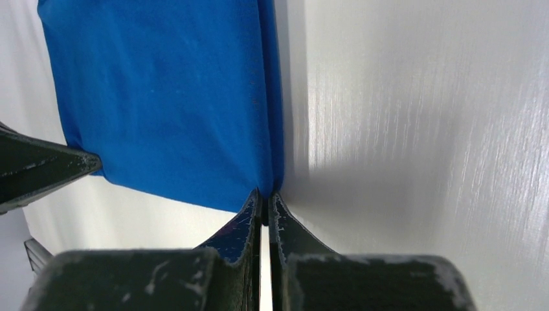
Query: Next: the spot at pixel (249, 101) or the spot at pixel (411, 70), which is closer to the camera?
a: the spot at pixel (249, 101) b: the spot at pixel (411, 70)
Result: b
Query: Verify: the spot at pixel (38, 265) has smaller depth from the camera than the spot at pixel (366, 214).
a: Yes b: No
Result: b
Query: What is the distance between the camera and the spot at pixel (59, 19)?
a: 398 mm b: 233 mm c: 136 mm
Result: b
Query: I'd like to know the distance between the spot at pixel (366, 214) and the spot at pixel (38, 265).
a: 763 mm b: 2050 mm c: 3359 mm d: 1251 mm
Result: a
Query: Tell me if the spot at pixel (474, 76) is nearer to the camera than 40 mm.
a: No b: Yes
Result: a
